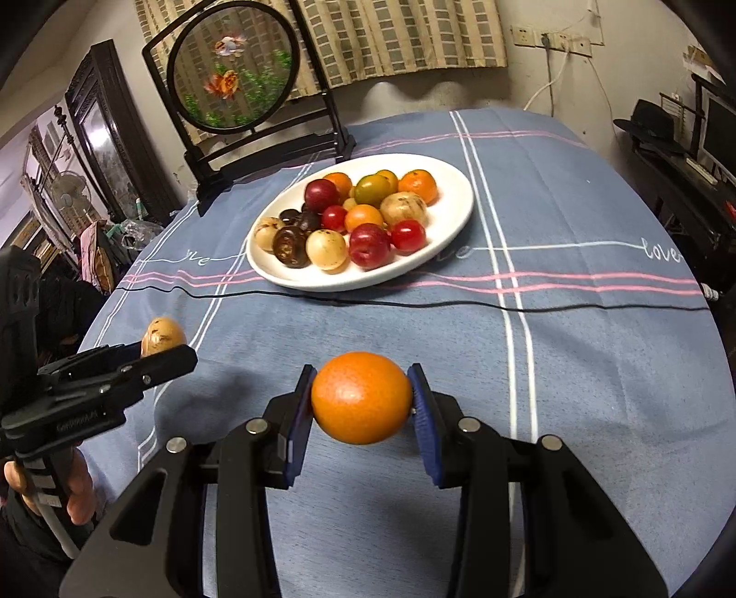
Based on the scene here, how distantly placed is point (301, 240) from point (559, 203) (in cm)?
28.0

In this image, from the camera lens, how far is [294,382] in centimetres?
20.6

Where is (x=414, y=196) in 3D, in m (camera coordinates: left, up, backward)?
(-0.049, 0.103, -0.264)

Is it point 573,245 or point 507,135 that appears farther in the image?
point 507,135

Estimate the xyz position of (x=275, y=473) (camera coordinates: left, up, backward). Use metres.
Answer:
(0.024, -0.047, -0.063)

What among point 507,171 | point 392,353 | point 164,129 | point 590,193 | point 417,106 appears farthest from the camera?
point 164,129

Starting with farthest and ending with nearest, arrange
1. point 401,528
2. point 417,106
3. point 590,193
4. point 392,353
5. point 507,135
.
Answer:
1. point 417,106
2. point 507,135
3. point 590,193
4. point 392,353
5. point 401,528

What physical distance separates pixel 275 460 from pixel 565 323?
196 millimetres

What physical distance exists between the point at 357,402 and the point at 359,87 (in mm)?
1168

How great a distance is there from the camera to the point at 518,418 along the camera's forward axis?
14.1 cm

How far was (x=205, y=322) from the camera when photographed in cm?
28.8

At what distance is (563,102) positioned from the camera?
2.199 feet

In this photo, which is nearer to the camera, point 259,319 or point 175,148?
point 259,319

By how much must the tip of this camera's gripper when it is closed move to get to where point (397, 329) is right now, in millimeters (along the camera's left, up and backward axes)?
(-24, 15, -82)

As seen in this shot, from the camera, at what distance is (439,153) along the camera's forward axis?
14.80 inches

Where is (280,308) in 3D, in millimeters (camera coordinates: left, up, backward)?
(81, -8, -264)

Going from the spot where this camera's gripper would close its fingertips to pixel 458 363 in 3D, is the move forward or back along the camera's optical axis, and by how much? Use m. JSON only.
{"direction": "forward", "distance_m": 0.049}

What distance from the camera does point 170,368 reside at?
0.446ft

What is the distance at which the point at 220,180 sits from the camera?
1.832 feet

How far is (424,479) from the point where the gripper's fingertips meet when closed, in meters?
0.074

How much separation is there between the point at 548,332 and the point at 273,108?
0.559 m

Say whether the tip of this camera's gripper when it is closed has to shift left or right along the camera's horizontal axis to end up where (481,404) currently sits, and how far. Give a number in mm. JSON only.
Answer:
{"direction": "right", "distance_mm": 71}

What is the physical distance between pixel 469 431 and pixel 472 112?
24.70 inches

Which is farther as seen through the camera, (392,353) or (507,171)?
(507,171)

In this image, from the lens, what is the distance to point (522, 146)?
333mm

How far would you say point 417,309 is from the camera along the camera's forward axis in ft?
0.710

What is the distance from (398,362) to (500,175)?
10.63 inches
